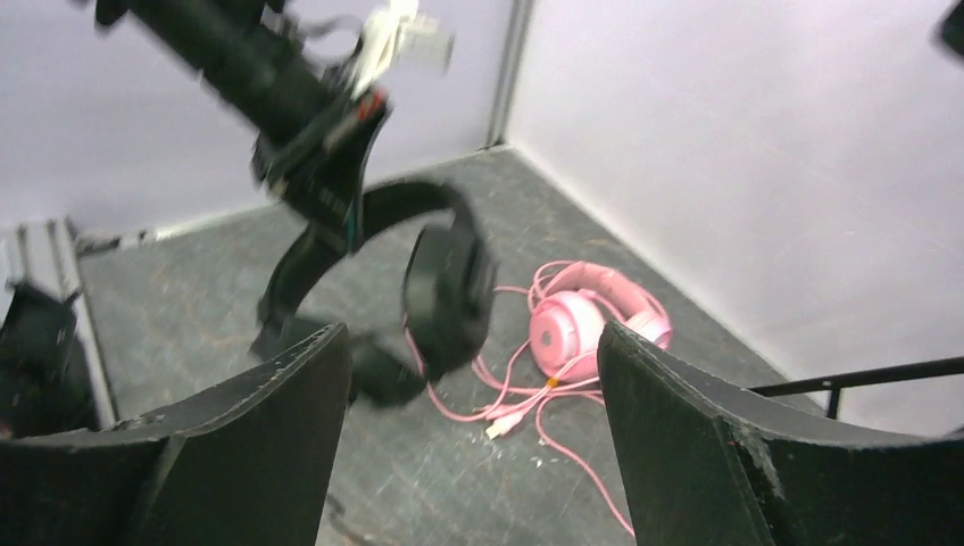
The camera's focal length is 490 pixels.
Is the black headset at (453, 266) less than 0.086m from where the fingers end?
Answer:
no
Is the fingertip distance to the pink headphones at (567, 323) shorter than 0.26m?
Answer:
no
